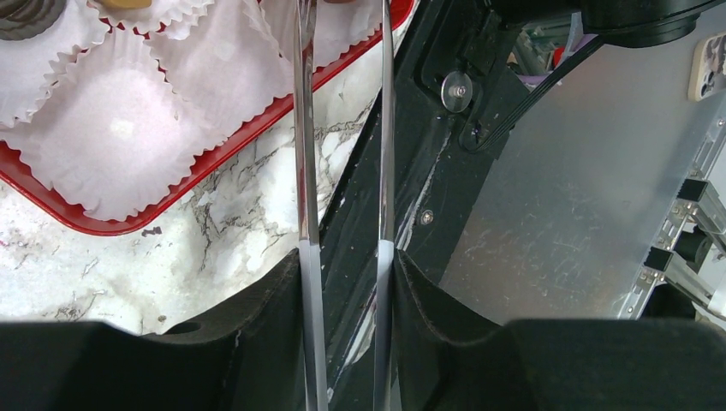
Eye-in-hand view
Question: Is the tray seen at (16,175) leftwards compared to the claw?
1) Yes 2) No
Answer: 1

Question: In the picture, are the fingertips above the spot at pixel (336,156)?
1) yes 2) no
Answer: 2

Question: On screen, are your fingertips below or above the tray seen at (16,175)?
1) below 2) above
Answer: 1

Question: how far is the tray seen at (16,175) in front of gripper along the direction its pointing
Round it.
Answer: 1 cm

